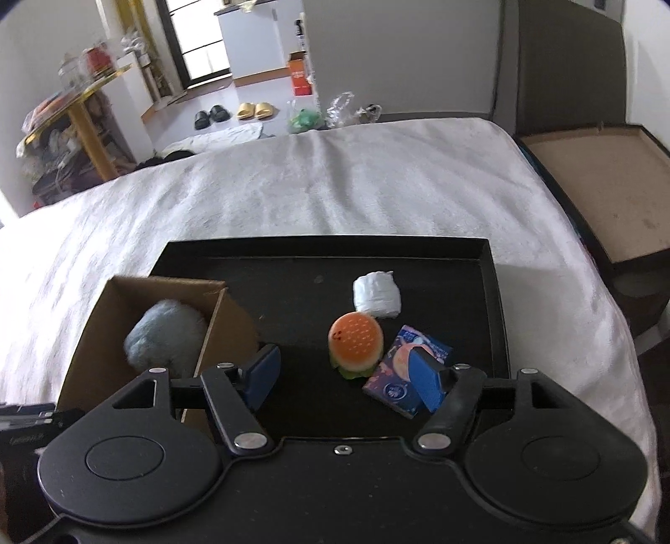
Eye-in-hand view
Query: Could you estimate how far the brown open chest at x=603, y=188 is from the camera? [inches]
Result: around 15.1 inches
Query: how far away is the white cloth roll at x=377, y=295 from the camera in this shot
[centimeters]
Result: around 29.0 centimeters
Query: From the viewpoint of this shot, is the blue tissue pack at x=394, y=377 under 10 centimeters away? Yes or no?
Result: no
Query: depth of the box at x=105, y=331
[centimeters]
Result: around 24.1 centimeters
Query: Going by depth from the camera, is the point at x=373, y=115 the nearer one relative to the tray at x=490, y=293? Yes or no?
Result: no
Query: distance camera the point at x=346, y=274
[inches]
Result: around 13.5 inches
